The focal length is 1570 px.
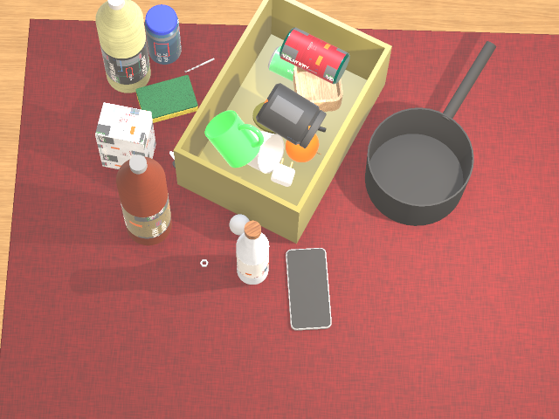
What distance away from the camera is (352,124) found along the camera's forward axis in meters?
2.95

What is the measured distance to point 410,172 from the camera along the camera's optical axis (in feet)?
10.01

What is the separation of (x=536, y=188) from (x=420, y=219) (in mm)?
248

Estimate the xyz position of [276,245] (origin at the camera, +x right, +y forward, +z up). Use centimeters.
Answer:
(-0.6, 299.7, -6.9)

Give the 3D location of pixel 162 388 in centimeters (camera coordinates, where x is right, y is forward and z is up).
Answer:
(-21.5, 289.6, -33.1)

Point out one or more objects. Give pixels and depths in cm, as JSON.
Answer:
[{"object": "box", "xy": [124, 134], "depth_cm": 290.0}, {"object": "sponge", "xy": [168, 99], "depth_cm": 307.2}]

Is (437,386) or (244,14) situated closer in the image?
(437,386)

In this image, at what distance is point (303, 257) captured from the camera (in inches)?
117.34

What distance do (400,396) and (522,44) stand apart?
0.77 meters

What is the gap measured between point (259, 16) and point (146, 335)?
0.64 metres

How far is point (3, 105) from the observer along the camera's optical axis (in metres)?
4.07

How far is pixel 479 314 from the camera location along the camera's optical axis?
9.697 ft

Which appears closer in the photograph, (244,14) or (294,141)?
(294,141)

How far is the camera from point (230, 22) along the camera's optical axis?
416.3 cm

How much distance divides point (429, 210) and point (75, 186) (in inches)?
26.87

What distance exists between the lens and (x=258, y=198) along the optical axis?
2879mm

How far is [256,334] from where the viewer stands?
2.94 m
